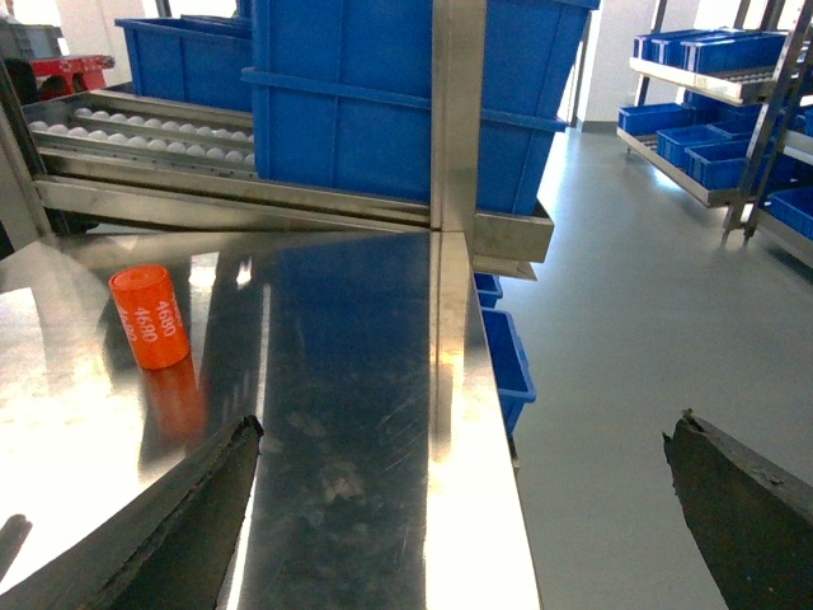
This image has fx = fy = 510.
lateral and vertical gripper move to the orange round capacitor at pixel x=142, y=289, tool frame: 24.1 cm to the left and 12.3 cm down
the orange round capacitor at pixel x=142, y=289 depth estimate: 42.4 cm
